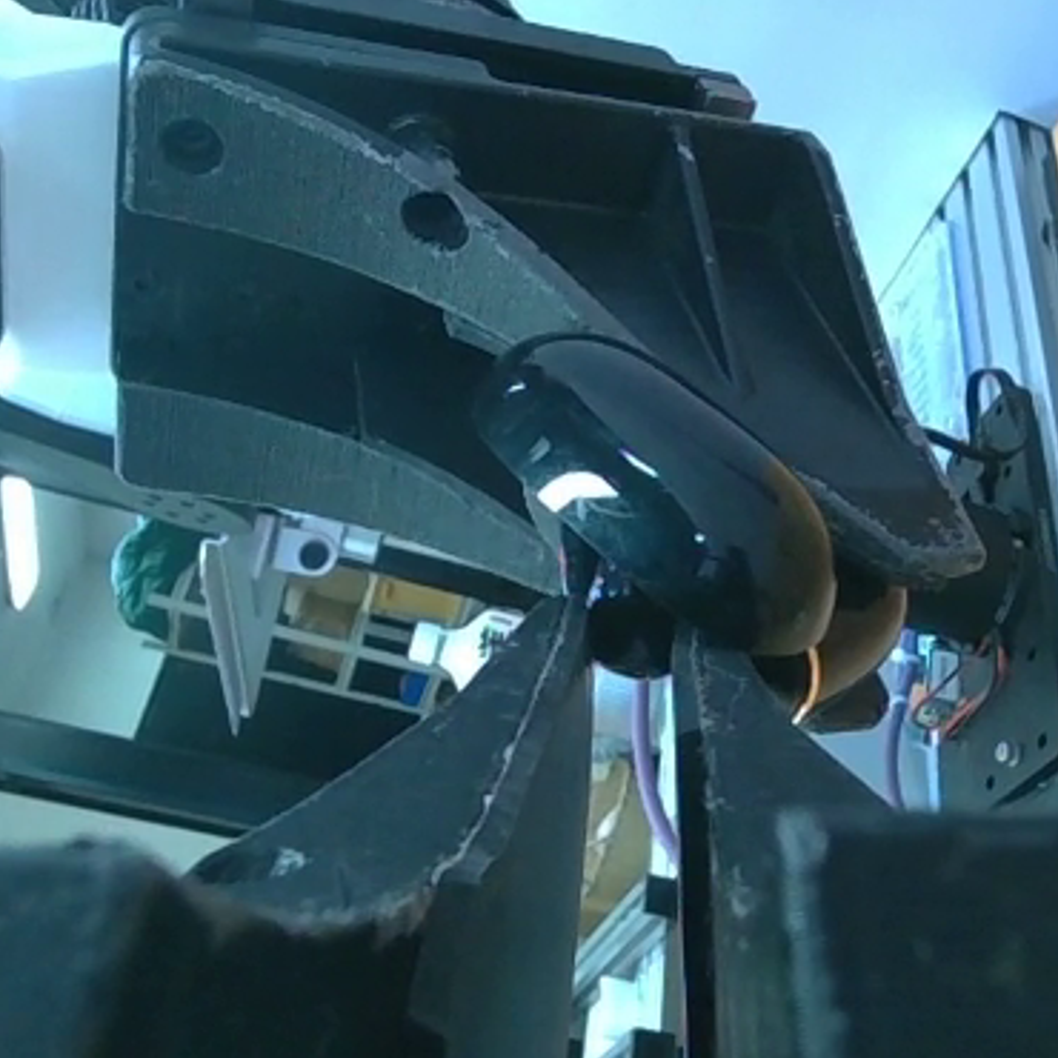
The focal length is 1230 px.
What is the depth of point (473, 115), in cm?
17.5
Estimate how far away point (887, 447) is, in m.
0.165
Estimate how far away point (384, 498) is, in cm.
18.9
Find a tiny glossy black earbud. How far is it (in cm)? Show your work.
Pixel: (639, 464)
Edge pixels: (509, 353), (826, 625)
Size in pixels = sqrt((826 - 509)^2 + (625 - 353)^2) = 418 px
Real size ≈ 4.9 cm
Depth = focal length * real size / size in pixels = 1230 * 4.9 / 418 = 14.4 cm
